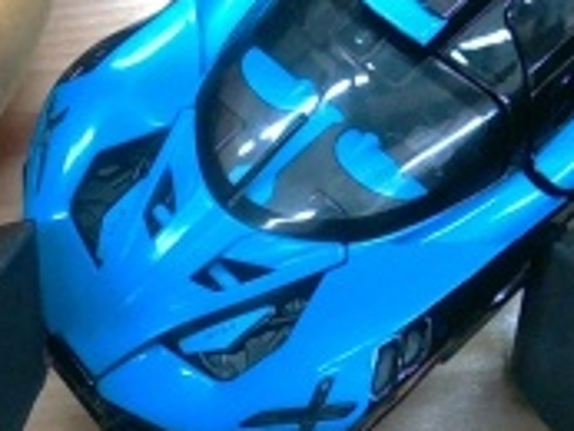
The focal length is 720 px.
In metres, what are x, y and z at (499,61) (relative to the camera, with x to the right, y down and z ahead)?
(0.023, -0.017, 0.083)

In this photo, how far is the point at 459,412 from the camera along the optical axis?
10.8 cm

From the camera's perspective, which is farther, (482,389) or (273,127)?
(482,389)

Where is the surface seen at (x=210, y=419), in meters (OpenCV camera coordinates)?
(-0.009, 0.022, 0.078)

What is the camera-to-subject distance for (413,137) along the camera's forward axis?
8.1 centimetres

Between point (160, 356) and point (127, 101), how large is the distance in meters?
0.03

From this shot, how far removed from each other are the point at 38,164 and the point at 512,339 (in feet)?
0.24

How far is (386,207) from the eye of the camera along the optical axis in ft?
0.26

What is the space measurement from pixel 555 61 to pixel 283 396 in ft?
0.15

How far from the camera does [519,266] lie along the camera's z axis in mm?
85

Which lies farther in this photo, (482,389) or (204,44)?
(482,389)

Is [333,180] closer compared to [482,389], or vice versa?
[333,180]

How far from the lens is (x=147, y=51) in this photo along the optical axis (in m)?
0.09

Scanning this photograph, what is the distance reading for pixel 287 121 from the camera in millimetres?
82

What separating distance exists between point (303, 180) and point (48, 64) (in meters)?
0.08

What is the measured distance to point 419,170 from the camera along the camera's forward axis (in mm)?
80

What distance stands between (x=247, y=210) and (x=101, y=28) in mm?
76

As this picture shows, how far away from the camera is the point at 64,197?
0.09 m

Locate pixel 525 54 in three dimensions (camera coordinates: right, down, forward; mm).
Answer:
(26, -18, 83)

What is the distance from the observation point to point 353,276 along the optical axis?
0.08 meters
